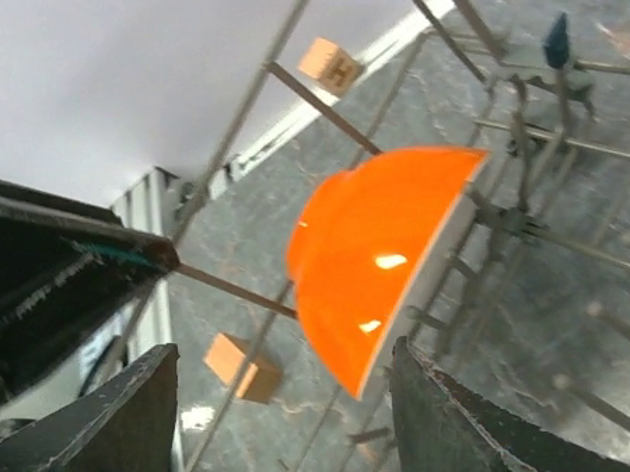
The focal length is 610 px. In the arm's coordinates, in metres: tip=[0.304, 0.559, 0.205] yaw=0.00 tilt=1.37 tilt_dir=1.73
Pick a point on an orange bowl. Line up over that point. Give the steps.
Orange bowl: pixel (377, 207)
Spot straight below the gripper: (538, 454)
Error right in the image ~ -0.006 m
Error up in the image ~ 0.076 m
Image right, in the arm's axes = (cos(yaw), sin(yaw)) = (cos(0.00), sin(0.00)) = (1.000, 0.000)
Image up, in the arm's axes = (-sin(yaw), cos(yaw)) = (0.000, 1.000)
Move = error right * image right + error up * image up = -0.006 * (1.000, 0.000) + 0.076 * (0.000, 1.000) = (-0.006, 0.076) m
Target = tip + move = (0.304, 0.559) + (-0.006, 0.076) = (0.298, 0.635) m
Length of the move = sqrt((-0.006)**2 + 0.076**2) = 0.076 m
Already lined up (within 0.02 m)? 0.076 >= 0.02, so no
